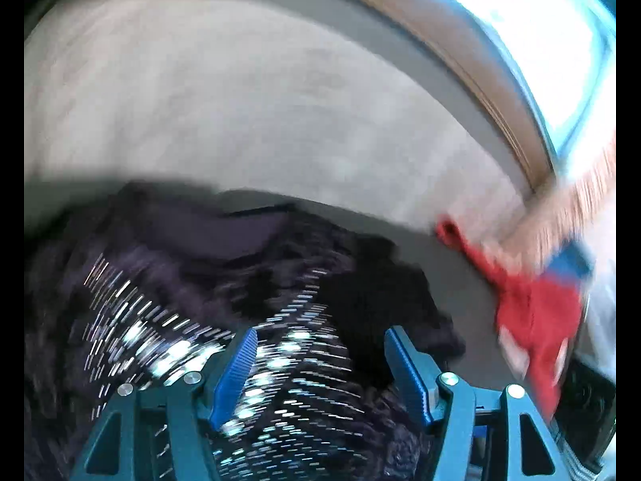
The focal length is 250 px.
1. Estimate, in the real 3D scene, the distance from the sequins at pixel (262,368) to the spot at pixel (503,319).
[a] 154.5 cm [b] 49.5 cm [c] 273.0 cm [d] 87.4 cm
b
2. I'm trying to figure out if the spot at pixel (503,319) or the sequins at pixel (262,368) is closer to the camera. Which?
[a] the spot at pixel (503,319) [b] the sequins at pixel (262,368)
b
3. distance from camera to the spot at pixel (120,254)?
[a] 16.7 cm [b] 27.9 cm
a
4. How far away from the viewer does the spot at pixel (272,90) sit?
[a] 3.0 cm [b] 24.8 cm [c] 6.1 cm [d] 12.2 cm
b
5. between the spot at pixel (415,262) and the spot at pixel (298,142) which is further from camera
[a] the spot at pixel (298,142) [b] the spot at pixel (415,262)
b
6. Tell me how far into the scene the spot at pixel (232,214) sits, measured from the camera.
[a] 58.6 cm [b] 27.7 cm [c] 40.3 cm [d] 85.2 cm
b
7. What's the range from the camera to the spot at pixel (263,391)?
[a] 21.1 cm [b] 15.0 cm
b
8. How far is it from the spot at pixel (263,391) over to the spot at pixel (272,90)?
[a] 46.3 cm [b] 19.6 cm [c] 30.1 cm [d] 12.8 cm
c
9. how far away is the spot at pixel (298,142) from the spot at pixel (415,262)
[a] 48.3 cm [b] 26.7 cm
b
